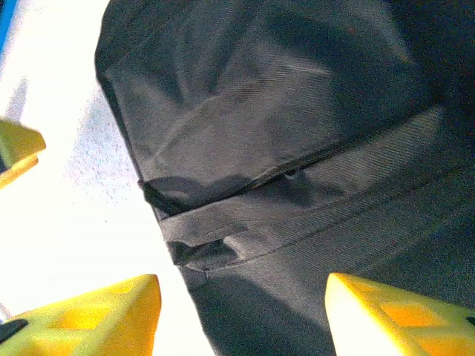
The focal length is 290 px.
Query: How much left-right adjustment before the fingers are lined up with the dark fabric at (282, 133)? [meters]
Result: Right 0.022 meters
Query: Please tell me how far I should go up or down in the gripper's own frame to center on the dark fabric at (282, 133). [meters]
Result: Up 0.024 meters
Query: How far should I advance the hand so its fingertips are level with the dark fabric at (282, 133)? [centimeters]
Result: Roughly 8.8 centimeters
